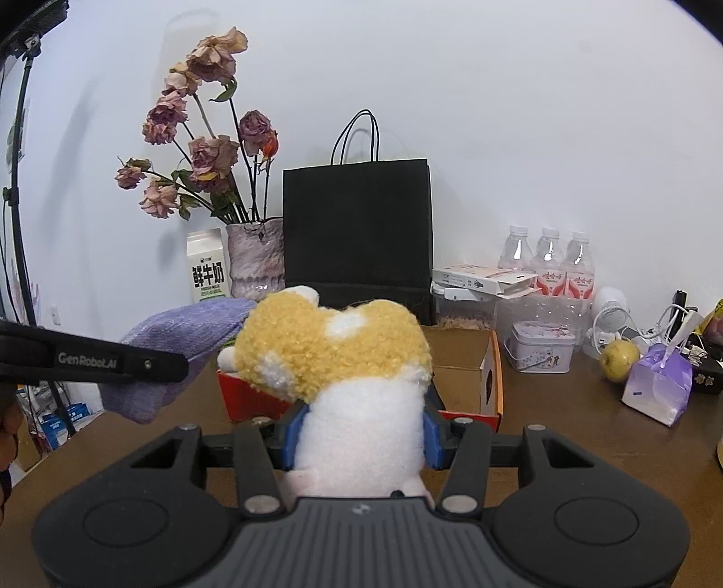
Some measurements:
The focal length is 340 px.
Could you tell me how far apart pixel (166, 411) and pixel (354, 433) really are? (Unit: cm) Around 42.9 cm.
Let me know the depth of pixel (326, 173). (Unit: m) Approximately 0.500 m.
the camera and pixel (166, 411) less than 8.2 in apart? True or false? False.
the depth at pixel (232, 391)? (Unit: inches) Looks like 14.9 in.
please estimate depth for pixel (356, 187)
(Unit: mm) It's 492 mm away.
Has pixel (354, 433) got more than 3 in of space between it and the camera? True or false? True.
